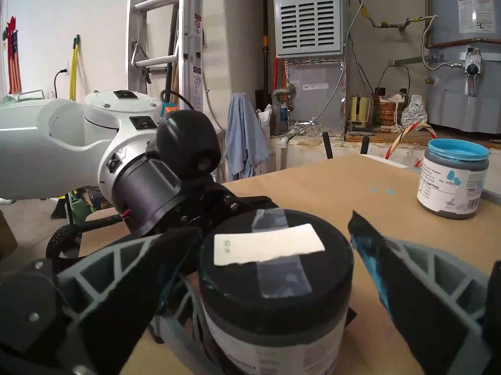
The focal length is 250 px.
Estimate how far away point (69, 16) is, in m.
1.705
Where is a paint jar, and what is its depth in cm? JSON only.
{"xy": [455, 165], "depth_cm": 24.5}
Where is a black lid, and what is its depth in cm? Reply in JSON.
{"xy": [321, 303], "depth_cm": 7.9}
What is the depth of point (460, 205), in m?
0.253
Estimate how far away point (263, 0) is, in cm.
170.3
